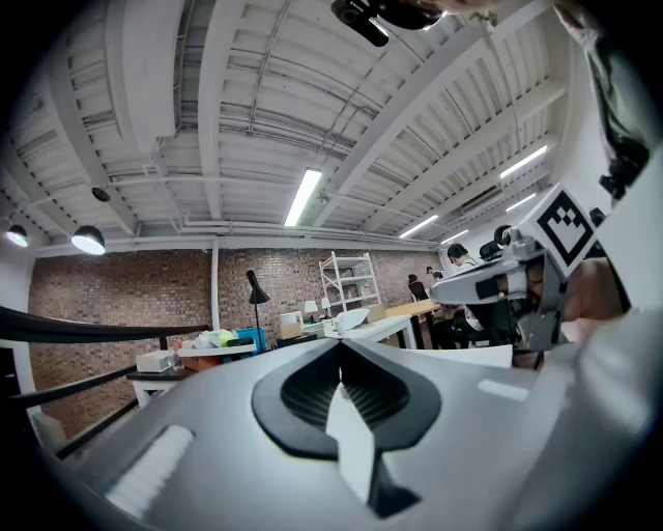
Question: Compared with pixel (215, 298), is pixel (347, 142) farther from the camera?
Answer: no

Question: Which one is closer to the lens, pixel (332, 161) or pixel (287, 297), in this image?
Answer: pixel (332, 161)

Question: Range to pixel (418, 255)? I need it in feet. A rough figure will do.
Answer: 18

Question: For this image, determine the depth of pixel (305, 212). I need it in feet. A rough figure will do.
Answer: 11

